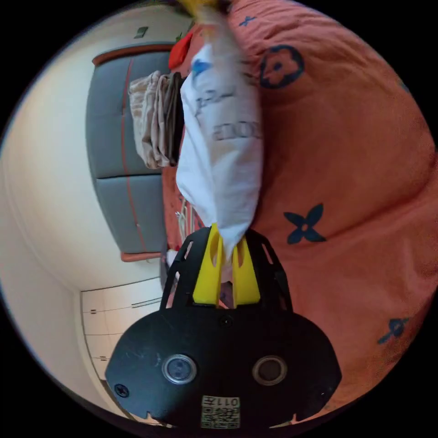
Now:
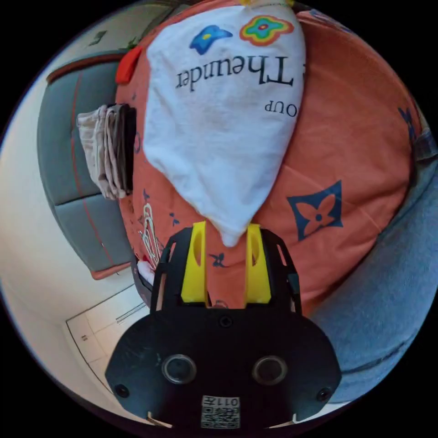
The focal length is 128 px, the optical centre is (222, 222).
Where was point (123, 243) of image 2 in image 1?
[159, 231]
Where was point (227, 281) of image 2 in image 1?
[304, 279]
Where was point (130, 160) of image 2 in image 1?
[180, 127]
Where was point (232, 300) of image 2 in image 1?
hidden
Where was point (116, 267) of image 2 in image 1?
[147, 253]
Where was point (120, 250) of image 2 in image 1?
[154, 237]
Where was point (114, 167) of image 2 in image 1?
[162, 130]
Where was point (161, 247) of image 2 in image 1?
[197, 227]
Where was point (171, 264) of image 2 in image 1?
on the gripper
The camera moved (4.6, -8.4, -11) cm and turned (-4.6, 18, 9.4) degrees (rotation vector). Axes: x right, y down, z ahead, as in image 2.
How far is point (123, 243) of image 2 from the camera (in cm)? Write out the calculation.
Same point in image 1: (159, 231)
Lens distortion: too large to triangulate
Estimated depth ≈ 110.0 cm
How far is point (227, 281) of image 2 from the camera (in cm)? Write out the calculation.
Same point in image 1: (304, 279)
Lens distortion: too large to triangulate
Estimated depth ≈ 25.0 cm
